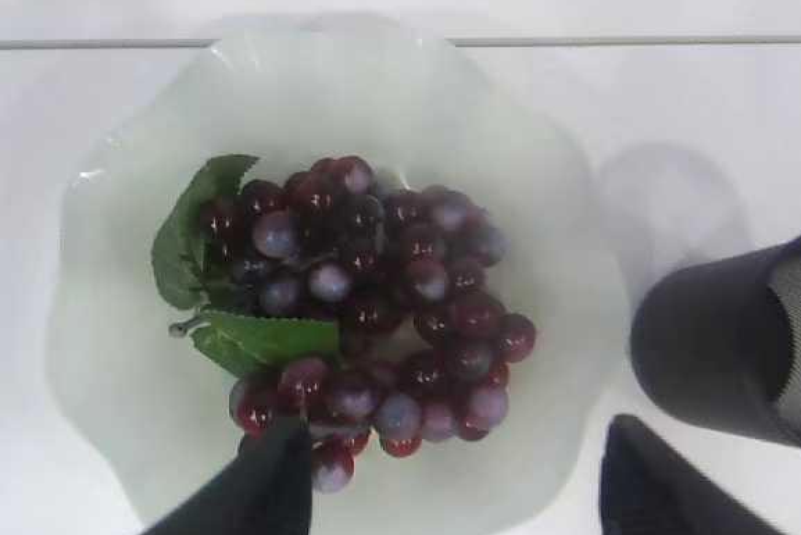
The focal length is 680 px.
0.07 meters forward along the gripper axis — would that still leave it short of the grape at <275, 236>? Yep
0.08 meters forward along the gripper axis — would that still leave it short of the green leaf at <242, 343>? Yep
How far left or right should I steer the arm to line up with the green leaf at <242, 343>? Left: 0.077 meters
how far sideways is the grape at <275, 236> from the tool tip Left: 0.067 meters
